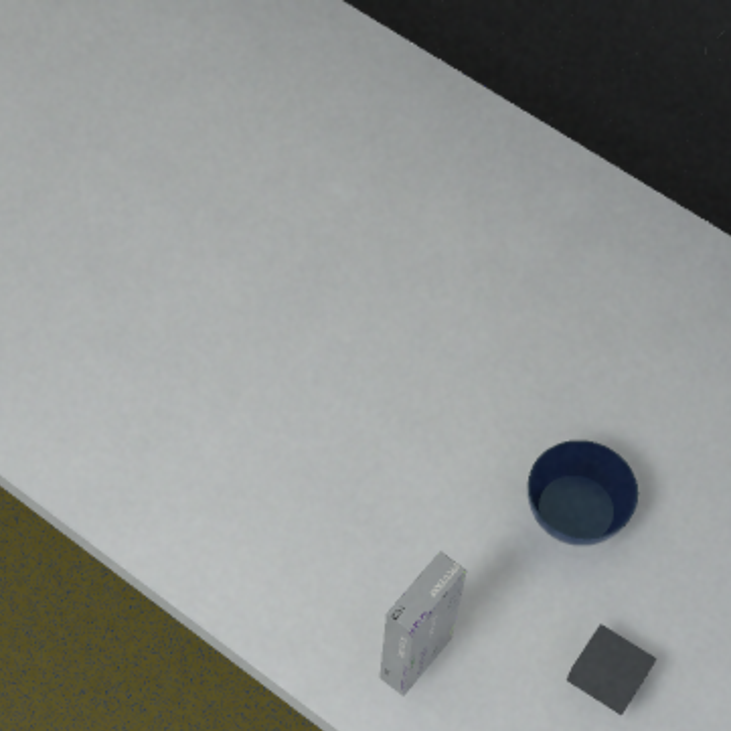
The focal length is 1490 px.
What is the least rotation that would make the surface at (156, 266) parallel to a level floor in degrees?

0

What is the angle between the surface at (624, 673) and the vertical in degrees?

90

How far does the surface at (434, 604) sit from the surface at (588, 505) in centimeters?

22.6

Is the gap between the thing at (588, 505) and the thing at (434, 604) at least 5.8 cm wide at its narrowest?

yes

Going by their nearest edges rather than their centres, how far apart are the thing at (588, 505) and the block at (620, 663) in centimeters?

6.4

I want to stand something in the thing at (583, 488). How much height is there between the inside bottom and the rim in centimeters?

3.4

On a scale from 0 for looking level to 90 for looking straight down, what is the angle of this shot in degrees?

58

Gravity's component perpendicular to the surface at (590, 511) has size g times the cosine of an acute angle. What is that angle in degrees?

0

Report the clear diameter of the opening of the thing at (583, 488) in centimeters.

8.1

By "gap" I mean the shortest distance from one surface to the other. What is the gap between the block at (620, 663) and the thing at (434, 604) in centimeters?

8.9

